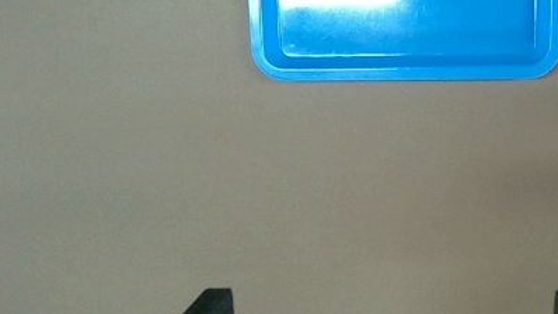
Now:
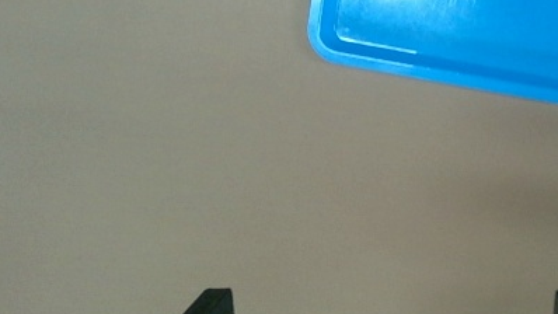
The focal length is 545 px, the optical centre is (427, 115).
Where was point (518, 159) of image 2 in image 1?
[487, 142]
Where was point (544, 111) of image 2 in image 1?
[504, 89]
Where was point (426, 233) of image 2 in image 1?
[411, 233]
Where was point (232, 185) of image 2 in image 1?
[210, 222]
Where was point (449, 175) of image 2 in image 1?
[422, 172]
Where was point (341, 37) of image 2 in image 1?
[287, 53]
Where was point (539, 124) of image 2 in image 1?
[501, 103]
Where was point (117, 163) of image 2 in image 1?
[93, 220]
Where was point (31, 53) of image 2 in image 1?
out of view
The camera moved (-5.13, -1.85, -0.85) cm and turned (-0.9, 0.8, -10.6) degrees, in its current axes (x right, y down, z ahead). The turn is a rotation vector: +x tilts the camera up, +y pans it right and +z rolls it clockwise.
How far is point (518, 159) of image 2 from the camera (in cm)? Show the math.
Match in image 1: (487, 142)
Lens distortion: small
Corrected for the turn = (487, 142) rotated by (0.9, -0.8, 10.6) degrees = (474, 143)
Shift in x = 474 - 518 = -44 px
Pixels from centre = 474 - 427 = 47 px
Depth = (focal length * move right - pixels from centre * move ahead) / shift = (545 * (-5.13) - 47 * (-0.85)) / (-44) = (-2795.85 - (-39.95)) / (-44) = -2755.9 / (-44) = 62.6 cm
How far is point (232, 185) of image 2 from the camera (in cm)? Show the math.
Match in image 1: (210, 222)
Lens distortion: small
Corrected for the turn = (210, 222) rotated by (0.9, -0.8, 10.6) degrees = (186, 171)
Shift in x = 186 - 232 = -46 px
Pixels from centre = 186 - 427 = -241 px
Depth = (focal length * move right - pixels from centre * move ahead) / shift = (545 * (-5.13) - (-241) * (-0.85)) / (-46) = (-2795.85 - 204.85) / (-46) = -3000.7 / (-46) = 65.2 cm
